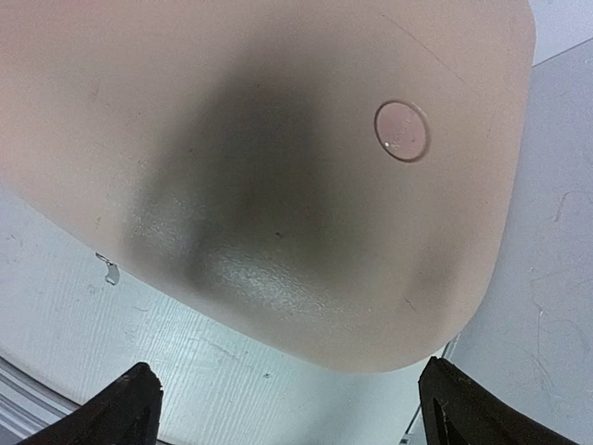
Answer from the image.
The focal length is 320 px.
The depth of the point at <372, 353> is 13 centimetres.
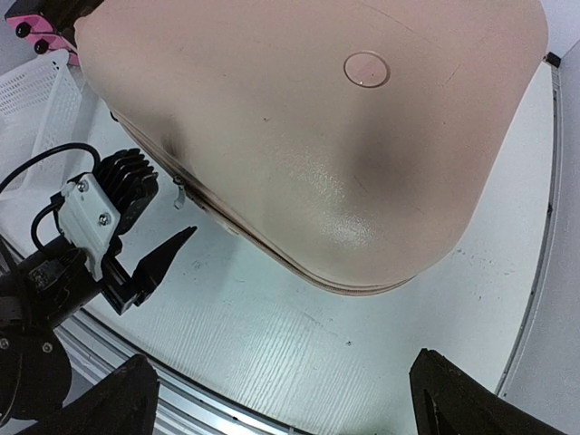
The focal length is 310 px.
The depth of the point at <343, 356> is 34 centimetres.
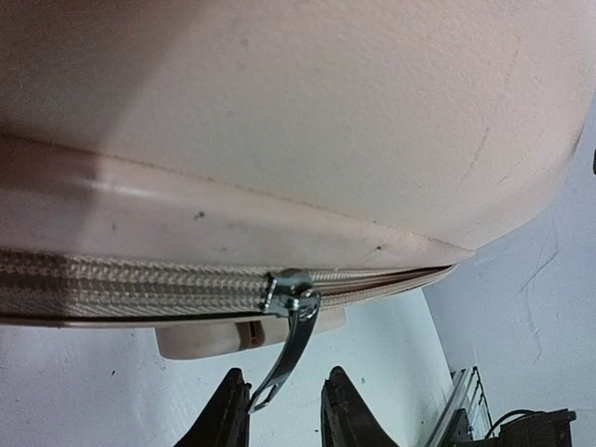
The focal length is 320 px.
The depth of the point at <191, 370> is 16 centimetres.
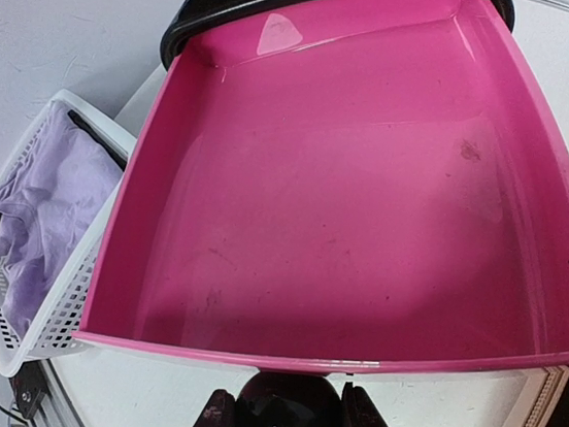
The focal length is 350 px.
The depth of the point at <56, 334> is 27 centimetres.
